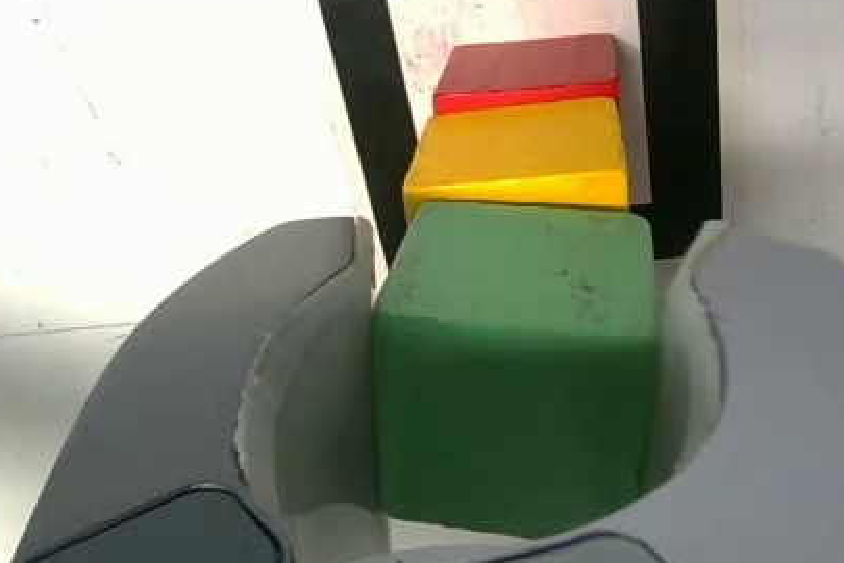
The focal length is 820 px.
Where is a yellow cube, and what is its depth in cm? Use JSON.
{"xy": [530, 155], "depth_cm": 15.5}
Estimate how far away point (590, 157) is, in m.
0.149
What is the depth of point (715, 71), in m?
0.204
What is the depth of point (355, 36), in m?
0.217
